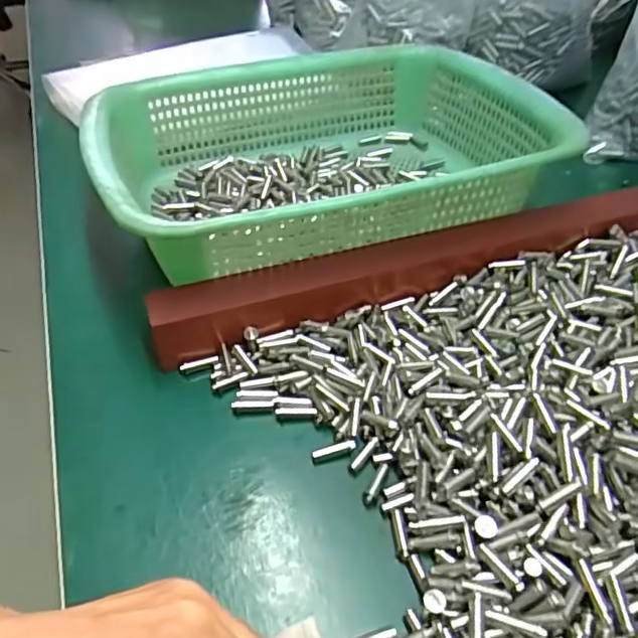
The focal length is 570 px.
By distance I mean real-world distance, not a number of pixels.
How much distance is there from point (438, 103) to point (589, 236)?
0.195 metres

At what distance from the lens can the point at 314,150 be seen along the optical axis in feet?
1.562

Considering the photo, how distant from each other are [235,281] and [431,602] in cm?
18.7

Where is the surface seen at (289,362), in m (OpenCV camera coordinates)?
(-0.016, 0.024, 0.306)

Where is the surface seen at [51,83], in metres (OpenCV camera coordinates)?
(-0.250, -0.220, 0.528)

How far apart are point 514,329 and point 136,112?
1.040ft

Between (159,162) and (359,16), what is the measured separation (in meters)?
0.262

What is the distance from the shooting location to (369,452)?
0.274 meters

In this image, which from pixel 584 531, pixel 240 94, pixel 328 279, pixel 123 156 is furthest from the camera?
pixel 240 94

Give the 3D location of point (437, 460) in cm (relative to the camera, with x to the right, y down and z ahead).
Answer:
(5.3, 6.4, 25.5)

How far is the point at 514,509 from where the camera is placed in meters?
0.240

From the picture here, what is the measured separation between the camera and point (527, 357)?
1.005 feet

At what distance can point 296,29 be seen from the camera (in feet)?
2.230

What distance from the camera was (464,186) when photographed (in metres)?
0.333

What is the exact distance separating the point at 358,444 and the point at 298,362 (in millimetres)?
56

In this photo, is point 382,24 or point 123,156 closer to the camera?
point 123,156

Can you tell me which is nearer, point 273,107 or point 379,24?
point 273,107

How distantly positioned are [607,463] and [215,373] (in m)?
0.194

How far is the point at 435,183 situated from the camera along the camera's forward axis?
0.313 m

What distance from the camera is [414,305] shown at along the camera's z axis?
34.5 centimetres

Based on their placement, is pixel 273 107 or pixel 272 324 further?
pixel 273 107

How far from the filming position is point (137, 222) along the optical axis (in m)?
0.280

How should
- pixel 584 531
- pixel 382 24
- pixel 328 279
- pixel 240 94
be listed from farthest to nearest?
1. pixel 382 24
2. pixel 240 94
3. pixel 328 279
4. pixel 584 531
